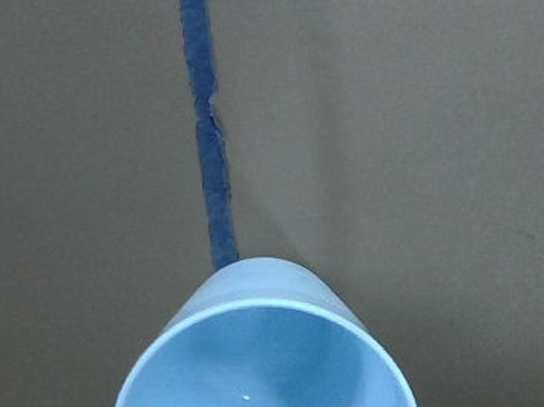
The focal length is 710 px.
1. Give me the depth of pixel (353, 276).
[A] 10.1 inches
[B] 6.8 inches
A
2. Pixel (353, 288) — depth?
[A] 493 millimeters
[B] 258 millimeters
B
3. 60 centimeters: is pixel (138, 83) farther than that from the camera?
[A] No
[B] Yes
A
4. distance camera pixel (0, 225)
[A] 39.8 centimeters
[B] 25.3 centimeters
B
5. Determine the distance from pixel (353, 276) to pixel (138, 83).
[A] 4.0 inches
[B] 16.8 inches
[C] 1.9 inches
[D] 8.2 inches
A
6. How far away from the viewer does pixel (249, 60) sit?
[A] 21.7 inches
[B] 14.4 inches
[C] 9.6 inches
C
